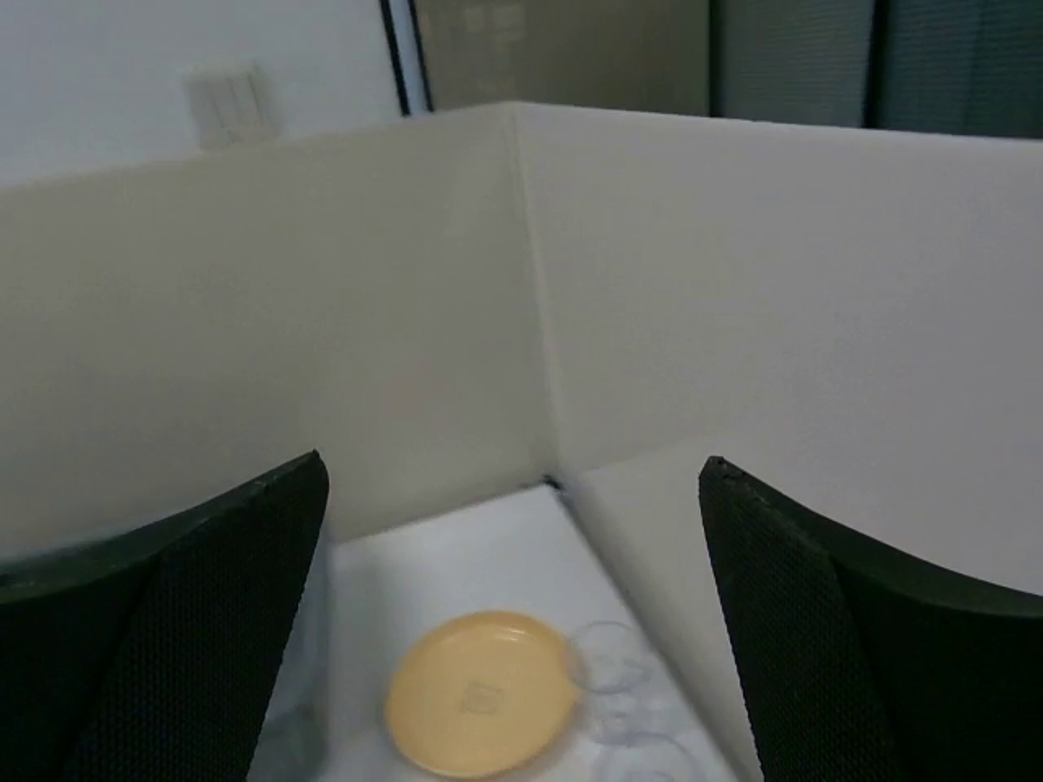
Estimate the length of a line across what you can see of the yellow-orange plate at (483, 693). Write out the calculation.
Actual size ≈ 19.0 cm
Edges: (386, 713), (568, 677)
Size in pixels = √((568 − 386)² + (713 − 677)²) = 186 px
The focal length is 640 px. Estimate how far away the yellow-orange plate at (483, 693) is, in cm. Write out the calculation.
Depth = focal length × actual size ÷ size in pixels = 640 × 19.0 ÷ 186 = 65.4 cm
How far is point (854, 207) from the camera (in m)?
0.307
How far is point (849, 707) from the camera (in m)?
0.077
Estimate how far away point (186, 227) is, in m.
0.722
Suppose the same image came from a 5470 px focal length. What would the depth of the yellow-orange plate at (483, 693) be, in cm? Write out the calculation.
Depth = focal length × actual size ÷ size in pixels = 5470 × 19.0 ÷ 186 = 558.8 cm
